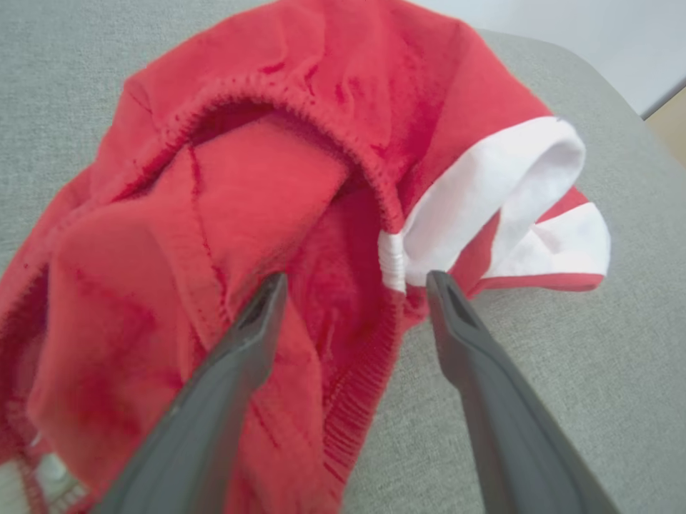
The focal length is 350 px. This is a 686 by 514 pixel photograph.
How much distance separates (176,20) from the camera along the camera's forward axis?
242 millimetres

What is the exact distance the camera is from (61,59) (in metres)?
0.19

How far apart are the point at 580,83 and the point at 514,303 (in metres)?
0.37

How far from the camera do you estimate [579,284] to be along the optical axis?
13.9cm

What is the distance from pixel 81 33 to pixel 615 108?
0.52 m

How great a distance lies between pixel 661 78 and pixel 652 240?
99.8 centimetres

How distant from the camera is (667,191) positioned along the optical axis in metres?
0.34

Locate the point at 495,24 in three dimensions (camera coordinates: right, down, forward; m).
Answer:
(0.264, -0.403, 0.599)

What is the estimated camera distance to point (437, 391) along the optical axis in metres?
0.16

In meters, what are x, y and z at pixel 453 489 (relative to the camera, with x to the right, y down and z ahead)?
(0.047, 0.099, 0.140)

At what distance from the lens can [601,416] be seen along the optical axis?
0.18m

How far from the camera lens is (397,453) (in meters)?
0.14

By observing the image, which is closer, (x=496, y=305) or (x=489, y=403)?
(x=489, y=403)

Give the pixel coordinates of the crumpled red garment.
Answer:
(294,143)

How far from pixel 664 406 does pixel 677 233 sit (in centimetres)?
18.1

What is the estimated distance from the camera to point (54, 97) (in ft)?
0.57

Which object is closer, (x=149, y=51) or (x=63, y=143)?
(x=63, y=143)

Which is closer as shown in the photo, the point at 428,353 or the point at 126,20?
the point at 428,353
